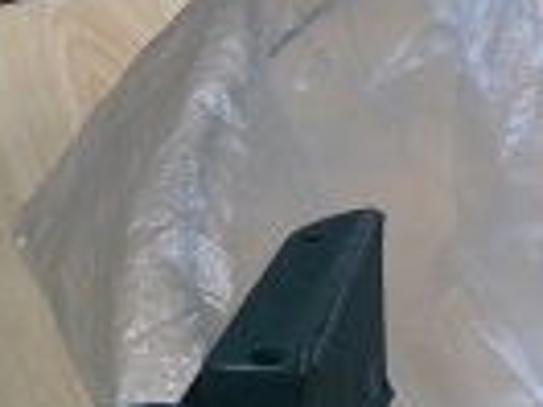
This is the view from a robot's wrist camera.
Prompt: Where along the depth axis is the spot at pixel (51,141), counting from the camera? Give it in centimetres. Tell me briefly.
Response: It's about 41.2 centimetres away.

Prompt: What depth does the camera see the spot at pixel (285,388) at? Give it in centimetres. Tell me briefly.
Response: It's about 7.1 centimetres away.

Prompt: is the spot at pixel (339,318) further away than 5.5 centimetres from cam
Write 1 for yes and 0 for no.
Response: 1

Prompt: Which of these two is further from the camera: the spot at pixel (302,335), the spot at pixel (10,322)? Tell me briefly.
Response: The spot at pixel (10,322) is deeper.

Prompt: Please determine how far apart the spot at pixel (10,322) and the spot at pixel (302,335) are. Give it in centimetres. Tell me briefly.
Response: approx 27.7 centimetres

